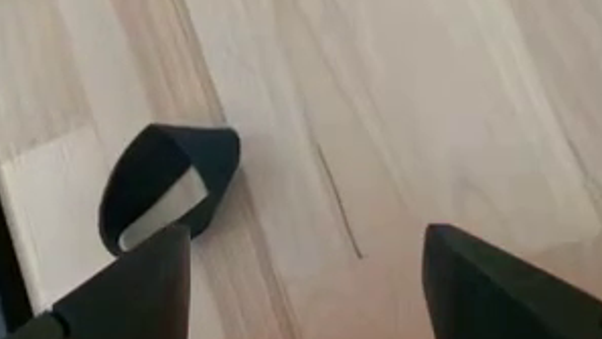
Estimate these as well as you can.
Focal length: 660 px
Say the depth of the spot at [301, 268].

Around 21.0 centimetres.

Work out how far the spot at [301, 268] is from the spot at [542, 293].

Best guess: 13.1 centimetres.

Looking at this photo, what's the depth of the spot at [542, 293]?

8.4 centimetres, roughly.

